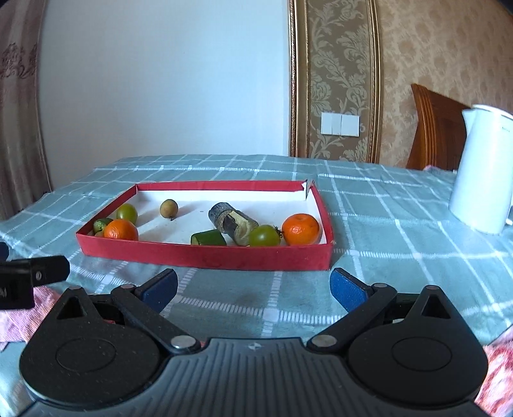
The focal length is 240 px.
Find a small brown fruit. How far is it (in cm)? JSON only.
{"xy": [169, 208], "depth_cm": 33.8}
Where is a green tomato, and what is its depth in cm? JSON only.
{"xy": [127, 213], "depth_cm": 31.2}
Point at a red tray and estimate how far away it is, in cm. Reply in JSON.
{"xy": [204, 255], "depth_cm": 23.7}
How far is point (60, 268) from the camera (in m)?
0.121
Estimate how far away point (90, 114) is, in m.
0.846
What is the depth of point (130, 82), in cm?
81.8
